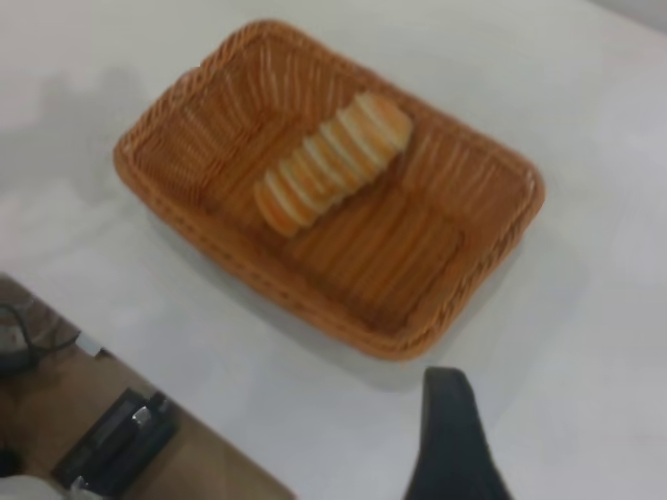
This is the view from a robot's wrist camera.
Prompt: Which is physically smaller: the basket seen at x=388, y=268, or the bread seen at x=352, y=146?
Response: bread

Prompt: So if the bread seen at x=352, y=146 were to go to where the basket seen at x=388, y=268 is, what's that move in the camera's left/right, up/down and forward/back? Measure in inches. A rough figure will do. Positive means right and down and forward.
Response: (1, 4, 1)

